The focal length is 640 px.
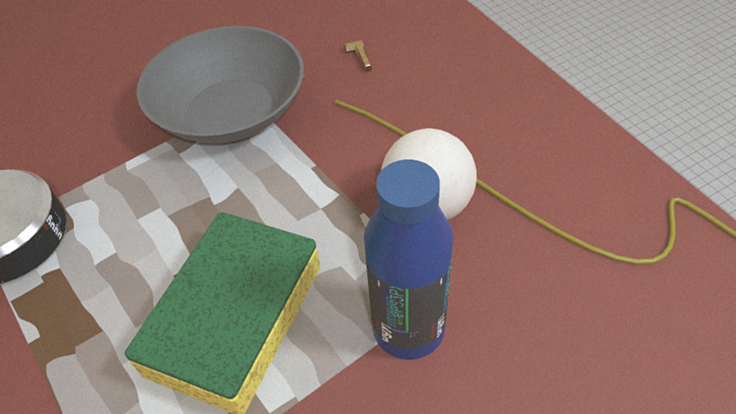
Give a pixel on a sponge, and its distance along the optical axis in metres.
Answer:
(226,312), 0.389 metres

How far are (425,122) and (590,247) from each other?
16.9cm

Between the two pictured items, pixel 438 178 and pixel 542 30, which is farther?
pixel 542 30

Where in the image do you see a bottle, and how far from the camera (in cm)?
(408, 260), 31.7 cm

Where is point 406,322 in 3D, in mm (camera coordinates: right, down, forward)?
(22, 65, 360)

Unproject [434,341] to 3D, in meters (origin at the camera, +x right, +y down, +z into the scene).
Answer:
(0.041, 0.082, 0.391)

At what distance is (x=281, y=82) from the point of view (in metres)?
0.549

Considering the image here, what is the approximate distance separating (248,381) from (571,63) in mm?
1319

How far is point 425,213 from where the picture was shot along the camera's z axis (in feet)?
0.981

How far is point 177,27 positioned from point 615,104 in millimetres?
1061

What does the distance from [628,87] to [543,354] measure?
1.194 m

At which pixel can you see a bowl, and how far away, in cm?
[221, 84], 56.6 cm

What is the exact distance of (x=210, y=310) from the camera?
0.391 m

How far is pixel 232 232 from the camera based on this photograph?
0.427 metres

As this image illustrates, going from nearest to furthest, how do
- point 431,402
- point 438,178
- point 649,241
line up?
1. point 438,178
2. point 431,402
3. point 649,241

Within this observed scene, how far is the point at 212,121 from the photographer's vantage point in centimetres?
53.7

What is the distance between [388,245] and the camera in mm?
316

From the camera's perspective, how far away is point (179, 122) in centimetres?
52.9

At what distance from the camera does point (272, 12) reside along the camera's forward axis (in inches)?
25.10
